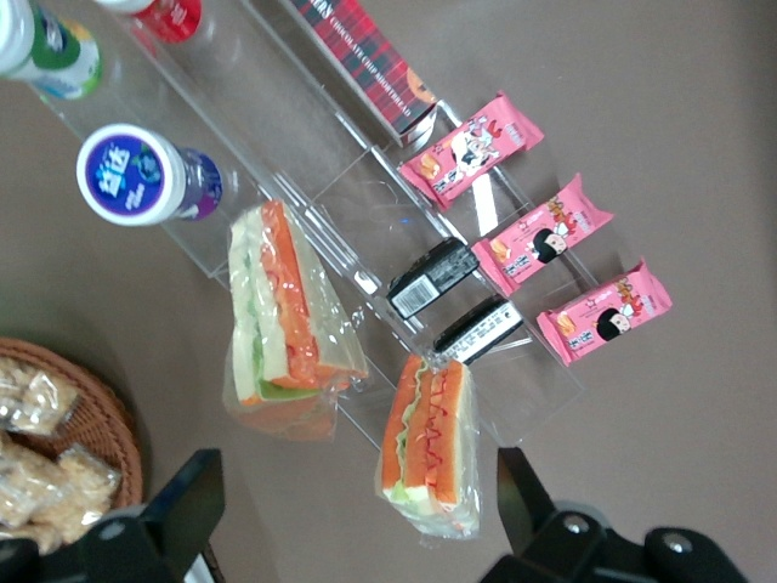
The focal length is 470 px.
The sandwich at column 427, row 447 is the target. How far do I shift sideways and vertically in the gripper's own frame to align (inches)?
right: 1.2 in, down: 2.2 in
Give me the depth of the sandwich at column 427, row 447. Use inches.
11.0 in
